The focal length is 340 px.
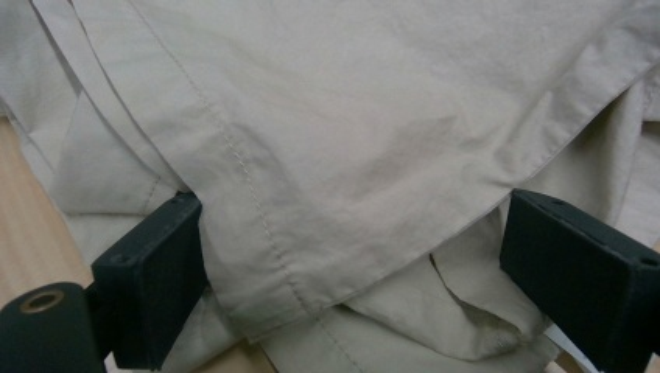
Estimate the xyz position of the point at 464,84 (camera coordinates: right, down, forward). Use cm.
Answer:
(5.2, -3.9, 13.1)

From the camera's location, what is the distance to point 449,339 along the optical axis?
0.095 m

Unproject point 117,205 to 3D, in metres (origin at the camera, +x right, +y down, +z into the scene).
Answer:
(-0.059, 0.006, 0.093)

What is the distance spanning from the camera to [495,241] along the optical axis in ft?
0.346

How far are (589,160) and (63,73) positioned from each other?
0.618ft

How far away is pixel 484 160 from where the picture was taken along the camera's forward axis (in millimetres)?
105

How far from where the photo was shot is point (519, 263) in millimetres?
89

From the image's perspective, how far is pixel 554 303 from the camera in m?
0.078

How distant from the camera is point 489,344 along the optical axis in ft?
0.307

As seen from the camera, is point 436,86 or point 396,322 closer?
point 396,322

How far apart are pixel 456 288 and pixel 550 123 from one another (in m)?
0.063

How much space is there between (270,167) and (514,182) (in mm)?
71

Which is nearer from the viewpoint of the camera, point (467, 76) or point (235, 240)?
point (235, 240)

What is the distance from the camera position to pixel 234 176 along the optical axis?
0.089 meters

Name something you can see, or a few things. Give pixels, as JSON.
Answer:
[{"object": "garment", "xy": [327, 117]}]

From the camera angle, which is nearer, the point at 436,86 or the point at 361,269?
the point at 361,269

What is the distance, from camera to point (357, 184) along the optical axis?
0.094 meters
